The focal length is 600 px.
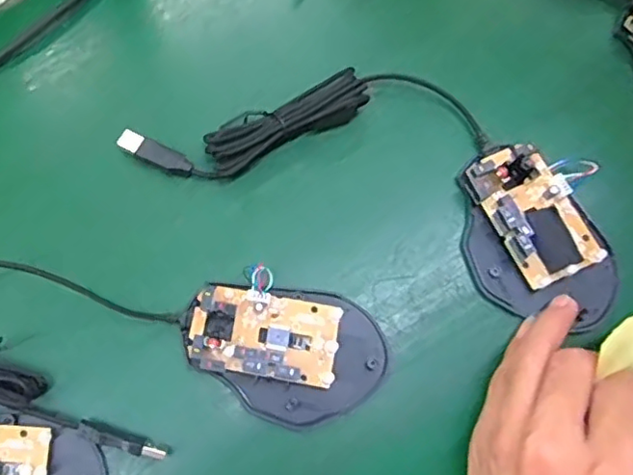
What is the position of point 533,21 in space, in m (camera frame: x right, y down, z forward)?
(0.137, -0.138, 0.421)

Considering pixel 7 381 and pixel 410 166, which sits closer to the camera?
pixel 7 381

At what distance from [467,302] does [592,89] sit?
0.537 ft

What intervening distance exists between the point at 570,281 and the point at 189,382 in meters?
0.217

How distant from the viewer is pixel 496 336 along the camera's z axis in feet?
1.127

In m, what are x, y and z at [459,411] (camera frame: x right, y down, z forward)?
(0.075, 0.094, 0.332)

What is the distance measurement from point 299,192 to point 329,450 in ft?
0.475

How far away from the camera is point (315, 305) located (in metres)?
0.329

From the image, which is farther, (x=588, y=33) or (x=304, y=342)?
(x=588, y=33)

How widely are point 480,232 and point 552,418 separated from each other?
0.387 feet

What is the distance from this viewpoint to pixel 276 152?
358mm

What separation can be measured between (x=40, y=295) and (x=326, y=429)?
175mm

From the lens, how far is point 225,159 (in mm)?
349

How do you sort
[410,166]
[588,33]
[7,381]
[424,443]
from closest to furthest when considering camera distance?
1. [7,381]
2. [424,443]
3. [410,166]
4. [588,33]

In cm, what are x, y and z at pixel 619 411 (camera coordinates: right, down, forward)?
(12.8, 7.6, 27.6)

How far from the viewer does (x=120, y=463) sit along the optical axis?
0.986 ft

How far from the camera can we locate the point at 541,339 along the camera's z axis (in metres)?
0.313

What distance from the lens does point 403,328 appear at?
33.9cm

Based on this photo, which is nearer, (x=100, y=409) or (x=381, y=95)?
(x=100, y=409)

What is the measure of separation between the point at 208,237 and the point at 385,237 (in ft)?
0.335

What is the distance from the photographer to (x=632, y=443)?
26.4 cm

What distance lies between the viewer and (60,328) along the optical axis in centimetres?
32.0

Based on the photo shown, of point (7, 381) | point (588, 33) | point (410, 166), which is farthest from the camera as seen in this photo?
point (588, 33)
